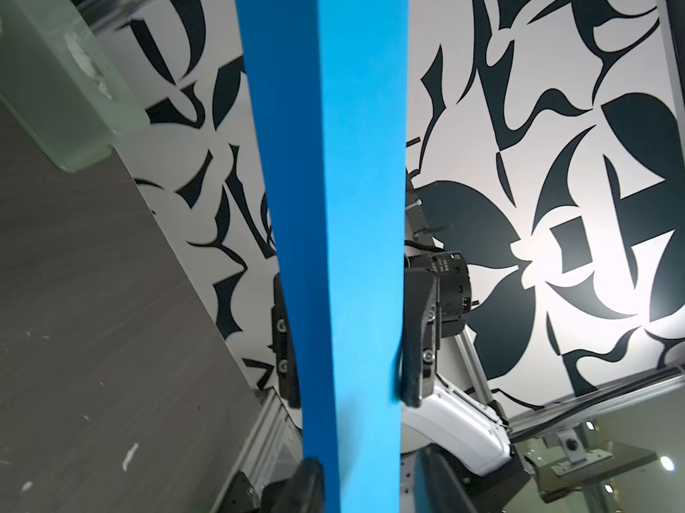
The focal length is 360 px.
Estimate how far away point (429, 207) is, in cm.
69.4
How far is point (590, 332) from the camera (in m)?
0.74
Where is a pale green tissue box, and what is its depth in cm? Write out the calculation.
Pixel: (54, 79)
Opposite edges: (6, 105), (98, 42)
Size in the image = sqrt((98 - 6)^2 + (105 - 42)^2) = 112 px
Physical size ≈ 15.1 cm
Distance = focal length * physical size / size in the image = 360 * 15.1 / 112 = 48.5 cm
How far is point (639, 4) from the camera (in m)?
0.59
